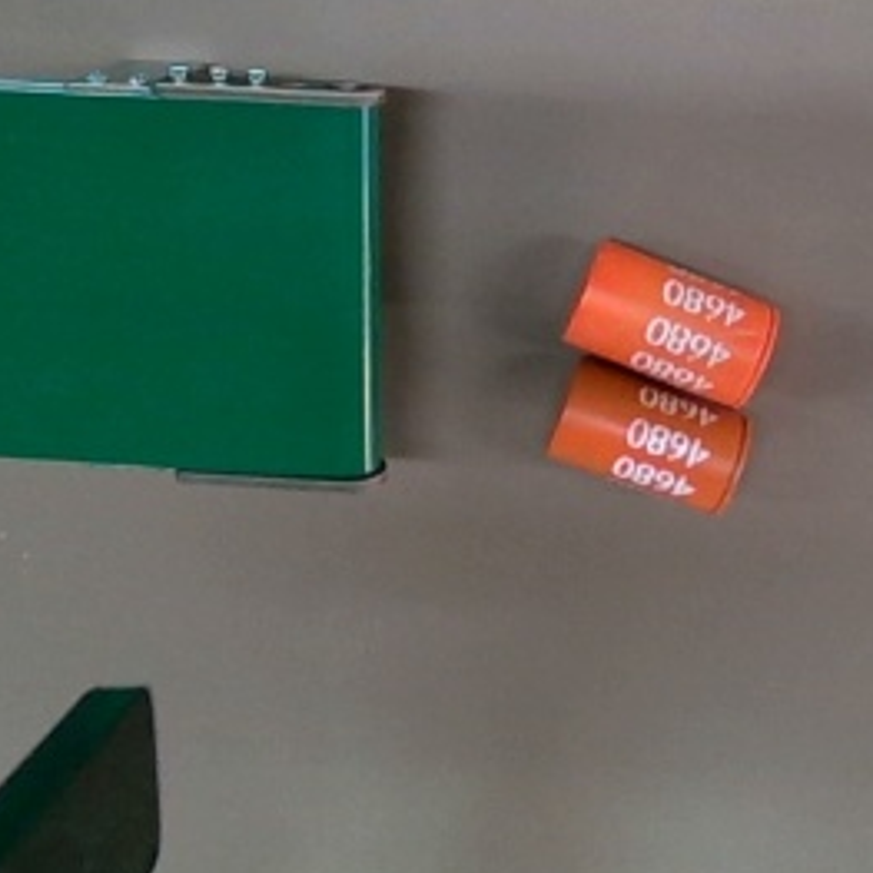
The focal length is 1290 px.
Judging by the image, how wide do you think the orange cylinder @ 655,320 is?
The orange cylinder @ 655,320 has a width of 45 mm.

What's the end-to-end length of the orange cylinder @ 655,320?
At its longest, the orange cylinder @ 655,320 measures roughly 80 mm.

